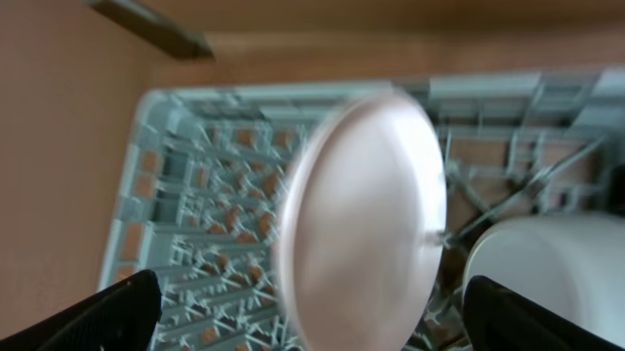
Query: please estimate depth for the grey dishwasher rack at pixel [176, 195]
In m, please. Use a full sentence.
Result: Judging by eye, the grey dishwasher rack at pixel [176, 195] is 0.448 m from the camera.
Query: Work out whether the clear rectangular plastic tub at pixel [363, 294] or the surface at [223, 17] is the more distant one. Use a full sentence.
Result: I don't see a clear rectangular plastic tub.
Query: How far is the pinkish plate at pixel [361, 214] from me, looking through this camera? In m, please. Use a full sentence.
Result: The pinkish plate at pixel [361, 214] sits 0.240 m from the camera.
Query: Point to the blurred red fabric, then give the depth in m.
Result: I can't find the blurred red fabric in this picture.
